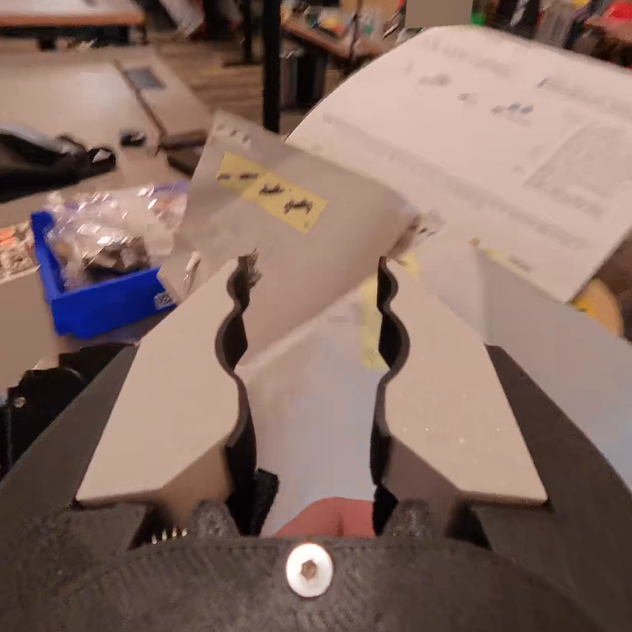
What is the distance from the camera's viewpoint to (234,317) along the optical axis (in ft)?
0.331

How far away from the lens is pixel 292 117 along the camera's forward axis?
9.995 feet

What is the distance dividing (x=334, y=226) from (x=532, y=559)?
0.893ft

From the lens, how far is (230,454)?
70 millimetres

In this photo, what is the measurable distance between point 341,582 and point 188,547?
0.020 meters

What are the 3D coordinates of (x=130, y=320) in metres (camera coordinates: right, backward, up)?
(-0.284, -0.598, -0.004)

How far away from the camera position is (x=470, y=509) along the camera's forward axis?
6.3 centimetres

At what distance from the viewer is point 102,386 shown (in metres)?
0.081

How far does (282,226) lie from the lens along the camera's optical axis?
34.1 centimetres

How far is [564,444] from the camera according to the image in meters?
0.071

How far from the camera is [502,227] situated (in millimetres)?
283

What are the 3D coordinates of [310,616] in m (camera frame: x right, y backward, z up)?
(-0.001, -0.047, -0.034)

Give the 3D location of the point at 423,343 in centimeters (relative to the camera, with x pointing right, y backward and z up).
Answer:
(2.5, -9.3, -0.6)

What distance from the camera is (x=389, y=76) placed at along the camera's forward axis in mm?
378
